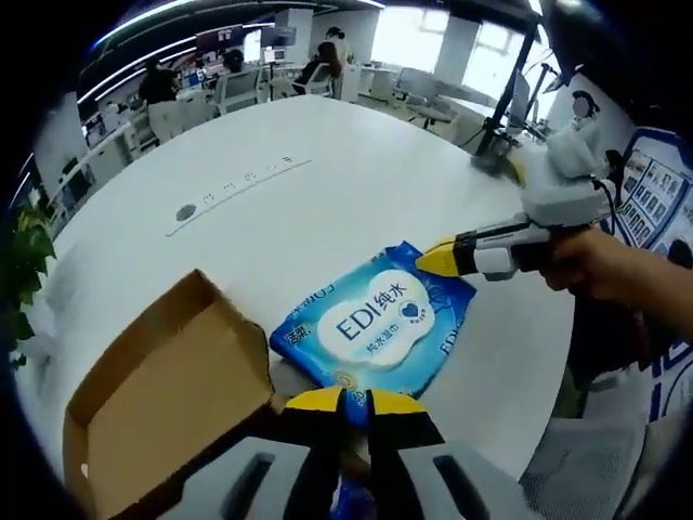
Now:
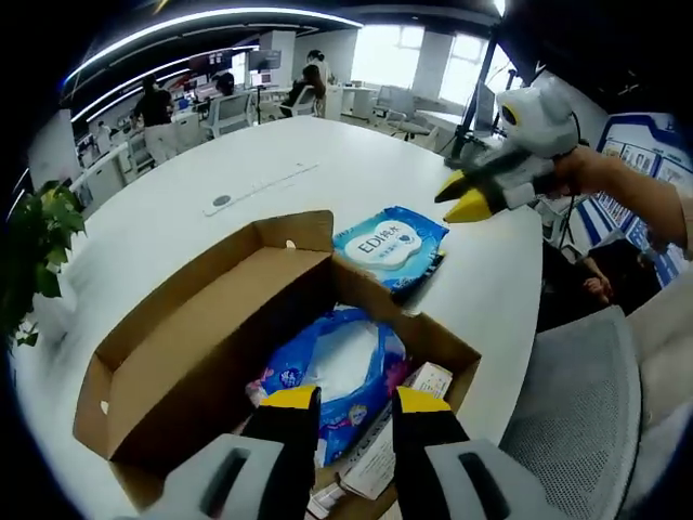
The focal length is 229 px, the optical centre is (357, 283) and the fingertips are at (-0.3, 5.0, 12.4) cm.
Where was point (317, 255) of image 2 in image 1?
[255, 386]
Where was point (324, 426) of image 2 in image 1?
out of view
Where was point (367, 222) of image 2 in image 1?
[357, 274]
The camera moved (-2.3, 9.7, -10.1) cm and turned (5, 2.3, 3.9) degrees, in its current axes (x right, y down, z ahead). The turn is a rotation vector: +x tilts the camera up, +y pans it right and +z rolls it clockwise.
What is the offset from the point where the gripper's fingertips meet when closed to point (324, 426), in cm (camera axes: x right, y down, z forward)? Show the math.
Same point in image 1: out of view, so can't triangulate
Estimated depth: about 15.2 cm
Right of the camera: about -2.6 cm
Down from the camera: about 11.1 cm
Offset = (right, down, depth) - fingertips = (-2.6, 11.1, 15.2) - (-0.3, 5.0, 12.4) = (-2.3, 6.1, 2.8) cm
If I closed now, would that point be between the fingertips? no
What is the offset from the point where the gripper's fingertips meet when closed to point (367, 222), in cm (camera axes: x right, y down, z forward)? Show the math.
Same point in image 1: (357, 274)
Lens distortion: small
Without the rotation = (357, 274) rotated by (-5, -2.3, -3.9) degrees = (348, 294)
Parallax in y = 294 - 222 = 72 px
Pixels from centre = 294 - 283 = 11 px
Depth = (focal length * move down - pixels from centre * move ahead) / parallax = (229 * 9.7 - 11 * (-10.1)) / 72 = (2221.3 - (-111.1)) / 72 = 2332.4 / 72 = 32.4 cm
Right of the camera: about 1.5 cm
Down from the camera: about -8.8 cm
Offset = (right, down, depth) - fingertips = (1.5, -8.8, 32.4) - (-0.3, 5.0, 12.4) = (1.8, -13.8, 20.0) cm
If I closed now, would that point be between the fingertips? no
